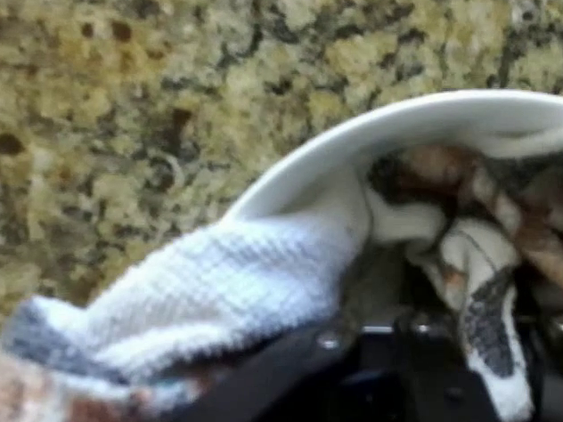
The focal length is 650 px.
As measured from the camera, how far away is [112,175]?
18.7cm

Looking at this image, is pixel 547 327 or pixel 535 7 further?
pixel 535 7

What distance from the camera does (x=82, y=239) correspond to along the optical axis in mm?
190

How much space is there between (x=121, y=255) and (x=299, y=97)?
0.068 m

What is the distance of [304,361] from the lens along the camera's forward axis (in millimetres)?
112

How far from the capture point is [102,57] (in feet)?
0.600

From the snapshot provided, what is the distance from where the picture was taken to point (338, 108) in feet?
0.590

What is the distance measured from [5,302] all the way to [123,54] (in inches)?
3.09

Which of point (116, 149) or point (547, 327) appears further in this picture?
point (116, 149)

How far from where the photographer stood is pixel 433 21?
0.573 feet

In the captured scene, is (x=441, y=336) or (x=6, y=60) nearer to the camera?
(x=441, y=336)

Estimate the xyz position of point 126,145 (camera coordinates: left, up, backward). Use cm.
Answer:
(4.2, 1.8, -18.6)

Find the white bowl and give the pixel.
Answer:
(320, 159)

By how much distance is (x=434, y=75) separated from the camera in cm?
17.7

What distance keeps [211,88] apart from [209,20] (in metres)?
0.018

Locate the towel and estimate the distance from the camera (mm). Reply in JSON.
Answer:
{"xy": [482, 249], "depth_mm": 141}

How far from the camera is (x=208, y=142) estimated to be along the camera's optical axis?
0.184 meters

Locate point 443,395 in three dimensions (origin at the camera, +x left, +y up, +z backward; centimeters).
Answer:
(-2.4, -2.8, -9.5)
